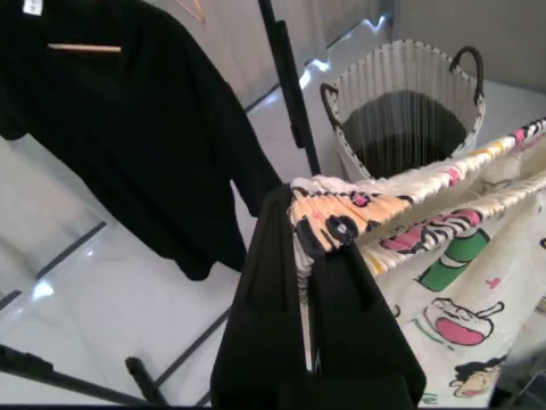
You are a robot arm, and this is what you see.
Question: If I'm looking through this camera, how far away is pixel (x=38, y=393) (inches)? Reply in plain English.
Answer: The depth of pixel (x=38, y=393) is 45.2 in.

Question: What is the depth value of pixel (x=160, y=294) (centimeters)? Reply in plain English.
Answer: In camera coordinates, pixel (x=160, y=294) has a depth of 126.1 cm.

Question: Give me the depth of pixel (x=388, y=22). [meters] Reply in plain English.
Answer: The camera sees pixel (x=388, y=22) at a depth of 1.872 m.

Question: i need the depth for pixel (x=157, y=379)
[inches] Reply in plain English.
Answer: The camera is separated from pixel (x=157, y=379) by 42.7 in.

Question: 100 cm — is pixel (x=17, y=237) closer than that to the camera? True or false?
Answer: false

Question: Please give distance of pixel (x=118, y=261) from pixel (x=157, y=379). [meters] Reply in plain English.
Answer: In the real scene, pixel (x=118, y=261) and pixel (x=157, y=379) are separated by 0.493 m, point to point.

